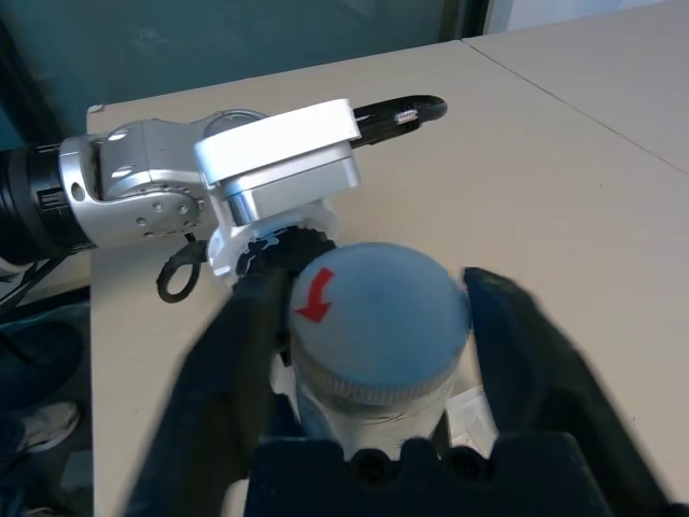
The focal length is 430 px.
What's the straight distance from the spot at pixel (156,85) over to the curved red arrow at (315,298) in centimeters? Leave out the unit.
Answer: 93.5
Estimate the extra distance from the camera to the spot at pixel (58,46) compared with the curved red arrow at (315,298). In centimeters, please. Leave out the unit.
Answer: 65.1
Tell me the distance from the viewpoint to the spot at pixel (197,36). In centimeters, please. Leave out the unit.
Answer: 86.4
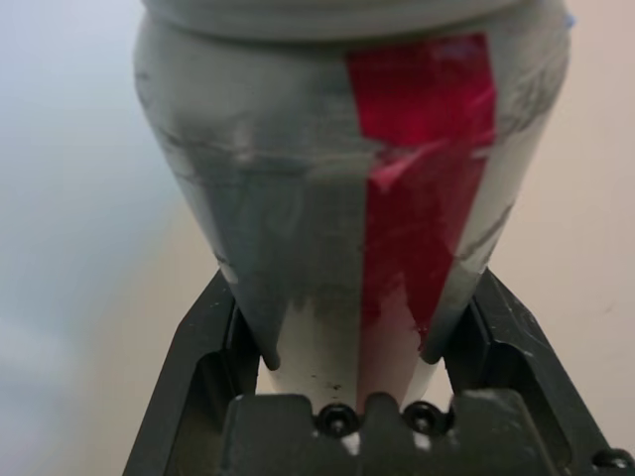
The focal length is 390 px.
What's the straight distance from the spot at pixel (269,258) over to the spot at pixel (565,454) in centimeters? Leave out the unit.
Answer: 5.6
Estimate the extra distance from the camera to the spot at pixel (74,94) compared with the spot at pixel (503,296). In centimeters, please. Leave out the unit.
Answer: 27.4
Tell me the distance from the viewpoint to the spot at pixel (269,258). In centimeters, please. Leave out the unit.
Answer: 6.1
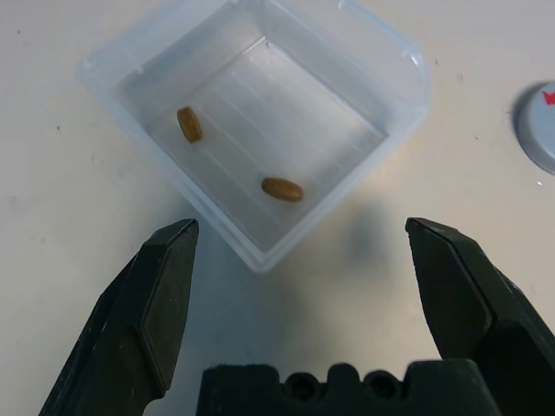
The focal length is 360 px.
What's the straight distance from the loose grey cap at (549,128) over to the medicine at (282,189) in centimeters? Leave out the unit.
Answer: 13.2
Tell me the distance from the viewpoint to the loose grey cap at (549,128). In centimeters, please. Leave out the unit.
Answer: 17.5
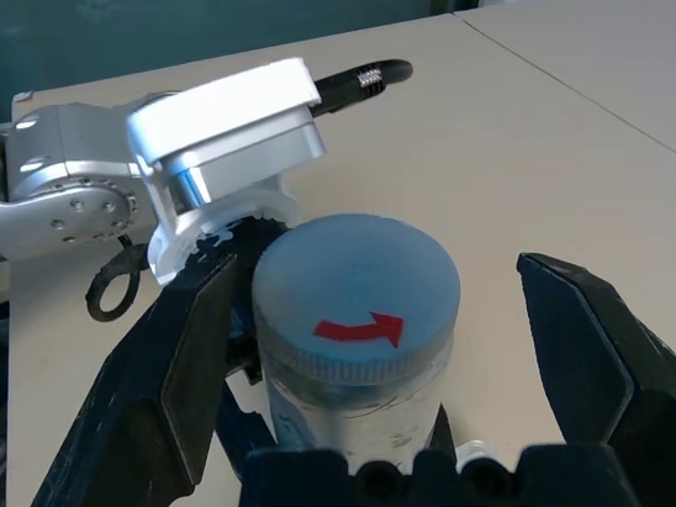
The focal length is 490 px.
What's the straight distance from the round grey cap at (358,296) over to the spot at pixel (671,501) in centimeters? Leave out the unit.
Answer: 7.3
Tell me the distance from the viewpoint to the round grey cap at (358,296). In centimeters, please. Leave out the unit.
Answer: 12.5
